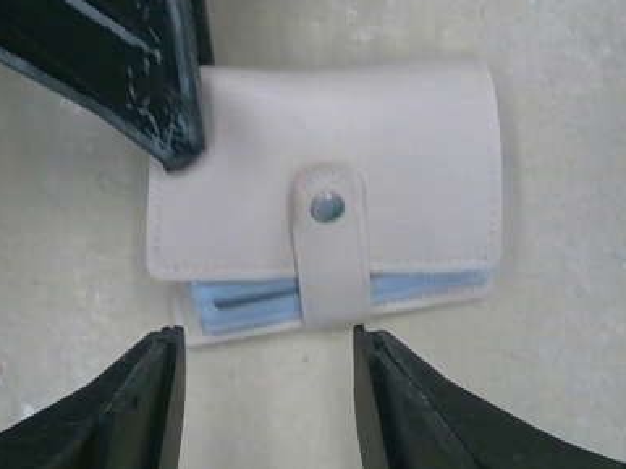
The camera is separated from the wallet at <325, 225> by 7.8 inches.
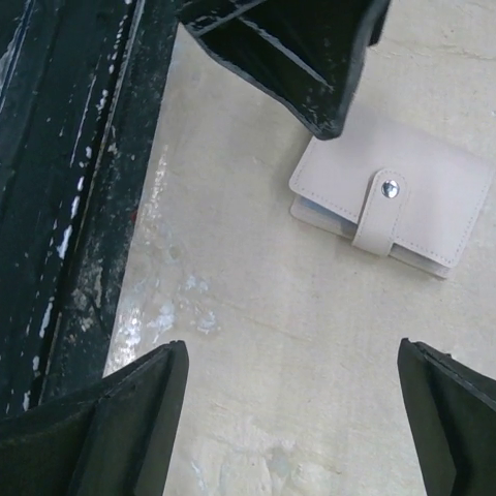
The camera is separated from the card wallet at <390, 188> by 9.8 inches.
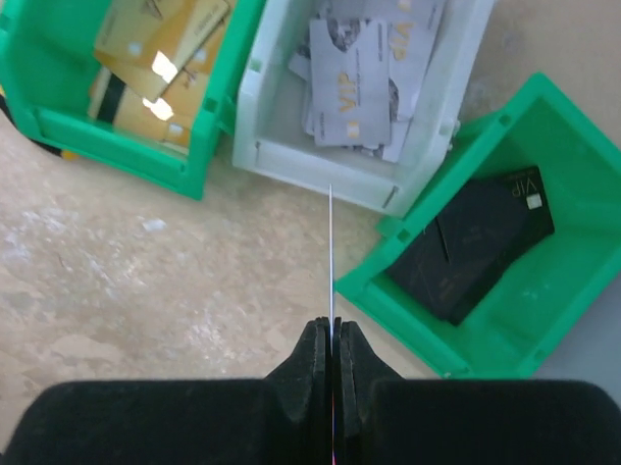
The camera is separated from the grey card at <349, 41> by 12.0 inches.
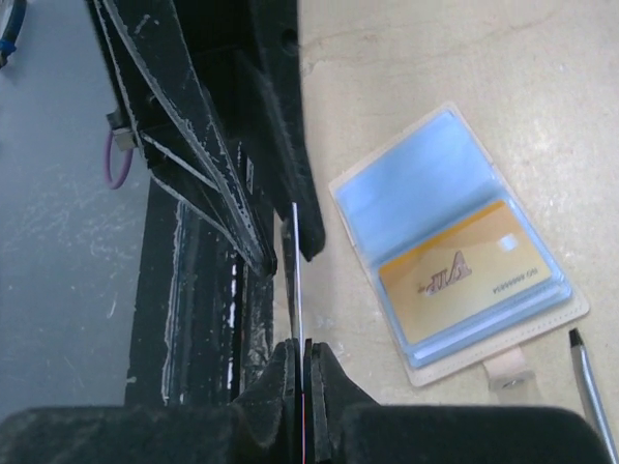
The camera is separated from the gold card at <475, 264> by 10.0 inches.
